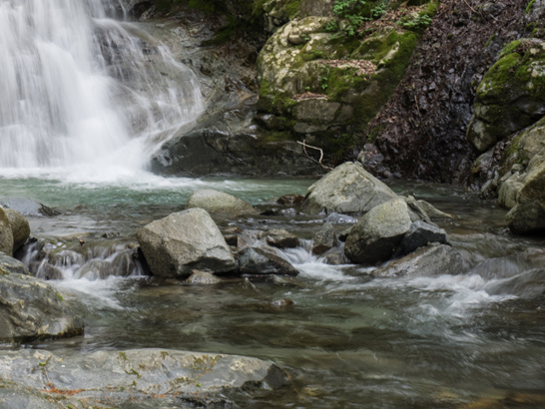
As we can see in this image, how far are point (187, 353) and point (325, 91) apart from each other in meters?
8.18

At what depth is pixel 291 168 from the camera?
1133 centimetres

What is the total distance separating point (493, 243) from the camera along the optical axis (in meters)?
6.64

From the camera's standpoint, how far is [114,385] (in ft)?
10.6

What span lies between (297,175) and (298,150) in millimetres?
453

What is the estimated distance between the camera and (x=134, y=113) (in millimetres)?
13154

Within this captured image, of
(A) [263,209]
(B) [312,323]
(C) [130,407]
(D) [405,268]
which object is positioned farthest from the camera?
(A) [263,209]

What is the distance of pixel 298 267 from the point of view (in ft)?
20.7

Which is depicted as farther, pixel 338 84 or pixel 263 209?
pixel 338 84

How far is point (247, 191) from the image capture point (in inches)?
388

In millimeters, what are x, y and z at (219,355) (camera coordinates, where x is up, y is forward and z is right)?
(-832, 3583, -303)

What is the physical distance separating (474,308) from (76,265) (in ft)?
11.7

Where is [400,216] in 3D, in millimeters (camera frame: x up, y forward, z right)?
(-111, 6408, 1245)

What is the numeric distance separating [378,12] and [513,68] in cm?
320

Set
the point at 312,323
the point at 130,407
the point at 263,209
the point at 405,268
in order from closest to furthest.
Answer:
the point at 130,407, the point at 312,323, the point at 405,268, the point at 263,209

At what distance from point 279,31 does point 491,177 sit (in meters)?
5.16

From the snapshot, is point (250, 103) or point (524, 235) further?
point (250, 103)

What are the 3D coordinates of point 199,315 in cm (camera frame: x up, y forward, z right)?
(-84, 490, -57)

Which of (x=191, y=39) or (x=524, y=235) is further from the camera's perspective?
(x=191, y=39)

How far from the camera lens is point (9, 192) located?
9444mm

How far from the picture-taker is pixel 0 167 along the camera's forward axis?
11679mm

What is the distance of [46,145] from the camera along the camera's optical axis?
40.1 ft

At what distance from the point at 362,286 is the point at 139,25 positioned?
12198 millimetres
